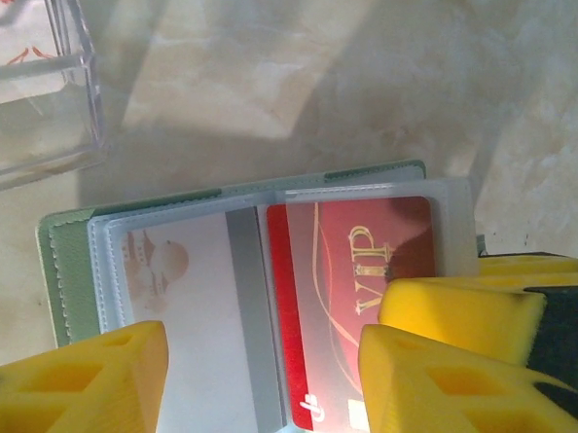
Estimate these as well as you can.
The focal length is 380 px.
finger-to-red credit card seen at (344,288) gap - 3.5 cm
required lateral move for the pale card seen at (174,288) - left
tool tip to the pale card seen at (174,288) along axis - 2.6 cm
